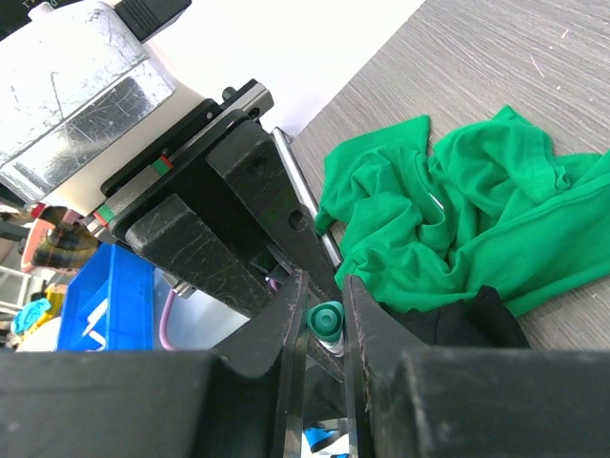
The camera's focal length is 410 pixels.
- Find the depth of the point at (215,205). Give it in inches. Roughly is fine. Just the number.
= 6
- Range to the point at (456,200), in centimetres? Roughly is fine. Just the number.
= 39
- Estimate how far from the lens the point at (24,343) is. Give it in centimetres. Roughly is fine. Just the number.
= 101
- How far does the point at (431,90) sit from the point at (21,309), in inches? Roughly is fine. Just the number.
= 164
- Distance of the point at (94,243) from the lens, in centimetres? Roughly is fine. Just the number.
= 88
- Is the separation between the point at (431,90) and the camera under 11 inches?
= No.
